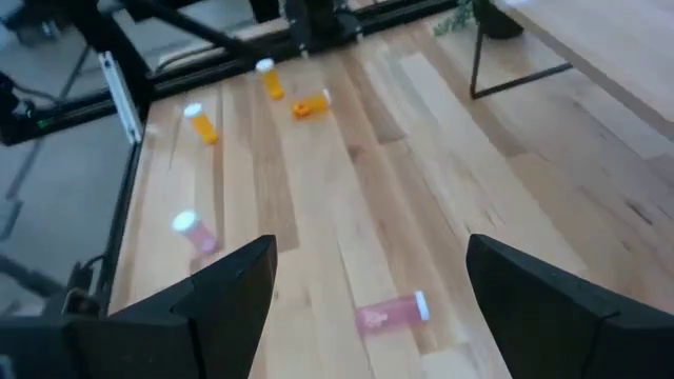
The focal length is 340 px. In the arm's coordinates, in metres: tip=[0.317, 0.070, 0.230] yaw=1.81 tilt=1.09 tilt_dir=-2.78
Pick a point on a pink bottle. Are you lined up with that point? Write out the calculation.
Pink bottle: at (392, 314)
Going straight down, the gripper lands: below the picture
Gap right in the picture: about -0.015 m
Gap up in the picture: about 0.062 m
Picture right, in the arm's axes = (cos(yaw), sin(yaw)) = (cos(1.81), sin(1.81)) = (-0.237, 0.972)
Picture up, in the arm's axes = (-sin(yaw), cos(yaw)) = (-0.972, -0.237)
Move = gap right * picture right + gap up * picture up = -0.015 * (-0.237, 0.972) + 0.062 * (-0.972, -0.237) = (-0.057, -0.029) m
Goal = tip + move = (0.317, 0.070) + (-0.057, -0.029) = (0.260, 0.041) m
Length of the move = sqrt((-0.057)^2 + (-0.029)^2) = 0.064 m
Lined up (within 0.02 m)? 0.064 >= 0.02, so no
